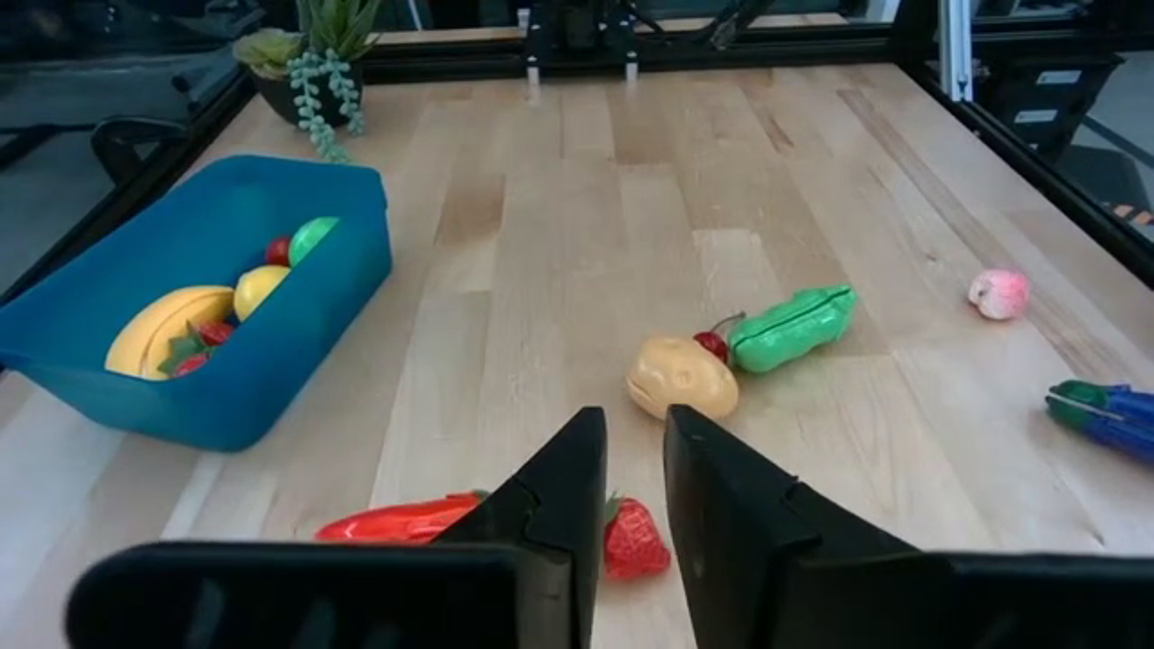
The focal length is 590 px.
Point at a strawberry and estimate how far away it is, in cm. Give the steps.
Position in the image: (635, 547)
Edges: (637, 502), (637, 575)
Span in the image = 575 - 502 = 73 px
Real span: about 2.9 cm
Depth = focal length * real span / span in the image = 590 * 2.9 / 73 = 23.4 cm
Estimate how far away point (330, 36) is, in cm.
51.6
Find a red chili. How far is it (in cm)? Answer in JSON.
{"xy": [402, 523], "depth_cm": 23.7}
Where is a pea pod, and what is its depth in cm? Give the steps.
Position in the image: (803, 323)
Edges: (784, 304), (806, 351)
Span in the image = sqrt((806 - 784)^2 + (351 - 304)^2) = 52 px
Real span: about 2.8 cm
Depth = focal length * real span / span in the image = 590 * 2.8 / 52 = 31.8 cm
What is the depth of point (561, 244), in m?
0.419
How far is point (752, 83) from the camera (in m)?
0.613
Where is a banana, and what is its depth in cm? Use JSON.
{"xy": [199, 305], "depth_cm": 33.9}
